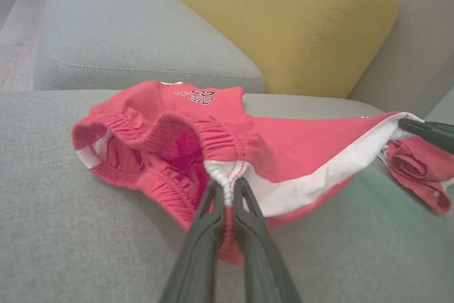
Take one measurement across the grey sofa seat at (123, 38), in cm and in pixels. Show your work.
Real size ≈ 52.2 cm
Opposite edges: (40, 37), (227, 40)
Apparent size = √((227 − 40)² + (40 − 37)²) = 187 px
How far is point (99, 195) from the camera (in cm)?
18.8
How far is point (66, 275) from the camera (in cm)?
14.3
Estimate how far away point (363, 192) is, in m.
0.290
